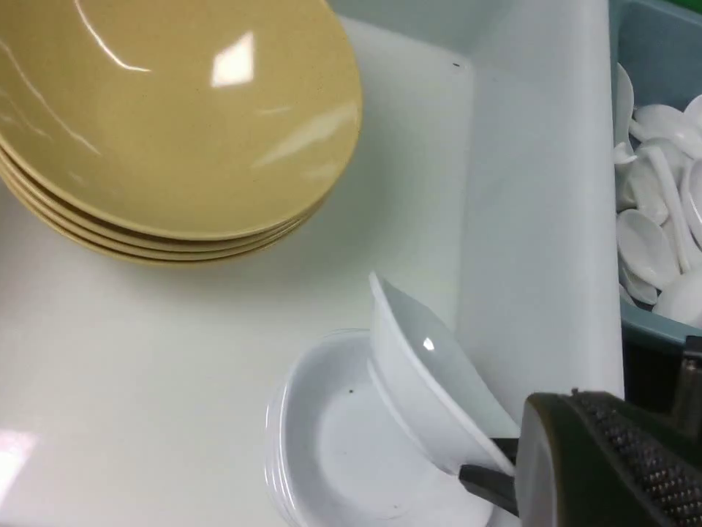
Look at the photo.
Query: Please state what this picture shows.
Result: The picture shows a robotic gripper holding a white bowl by its rim above other white dishes, with a stack of yellow bowls in the same white bin.
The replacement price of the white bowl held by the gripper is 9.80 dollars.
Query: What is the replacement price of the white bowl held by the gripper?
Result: 9.80 dollars
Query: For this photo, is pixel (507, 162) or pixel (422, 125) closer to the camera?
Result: pixel (507, 162)
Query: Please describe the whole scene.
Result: A white bin contains a stack of yellow bowls and a stack of white dishes. A dark gripper at the lower right grasps a tilted white bowl by its edge. To the right, a blue-grey container holds a pile of white spoons.
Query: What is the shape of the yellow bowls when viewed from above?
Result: The yellow bowls are round.
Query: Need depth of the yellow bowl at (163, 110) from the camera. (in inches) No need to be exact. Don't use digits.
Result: seventeen inches
